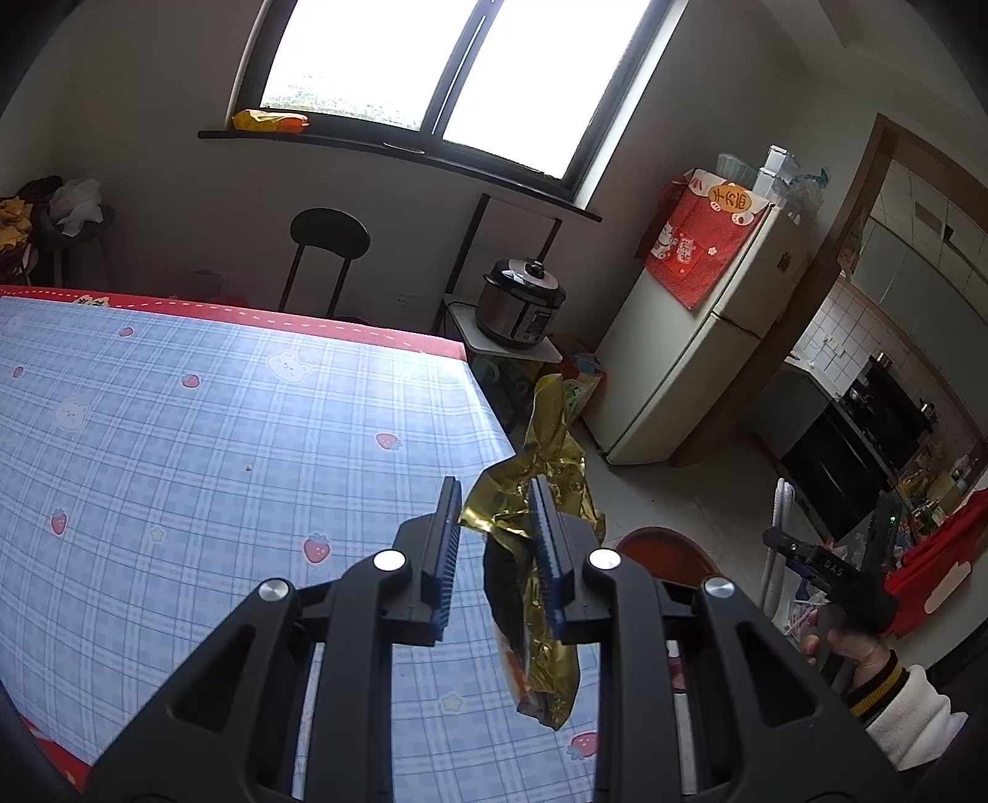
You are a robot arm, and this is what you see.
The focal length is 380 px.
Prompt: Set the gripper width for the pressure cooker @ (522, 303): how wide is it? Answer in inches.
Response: 10.1 in.

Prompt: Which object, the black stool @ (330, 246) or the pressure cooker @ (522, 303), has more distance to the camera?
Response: The pressure cooker.

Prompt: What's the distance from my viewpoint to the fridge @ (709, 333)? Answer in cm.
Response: 128.9 cm.

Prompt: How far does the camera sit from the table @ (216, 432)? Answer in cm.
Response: 33.4 cm.

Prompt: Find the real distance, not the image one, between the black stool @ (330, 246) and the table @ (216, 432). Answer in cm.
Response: 73.2 cm.

